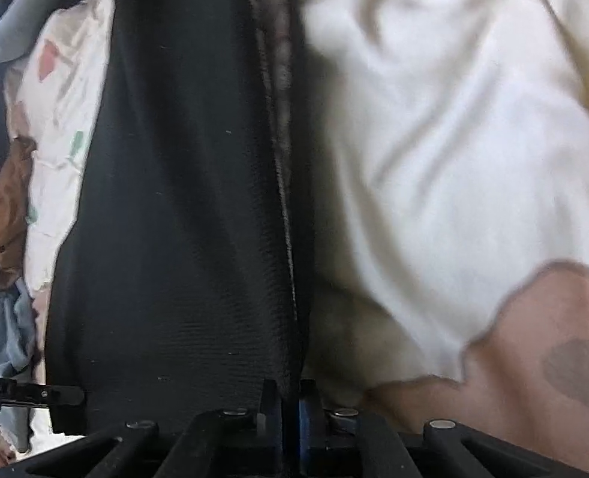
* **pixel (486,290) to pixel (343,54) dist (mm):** 120
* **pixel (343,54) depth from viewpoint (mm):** 185
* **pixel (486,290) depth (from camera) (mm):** 124
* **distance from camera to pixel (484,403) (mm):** 119
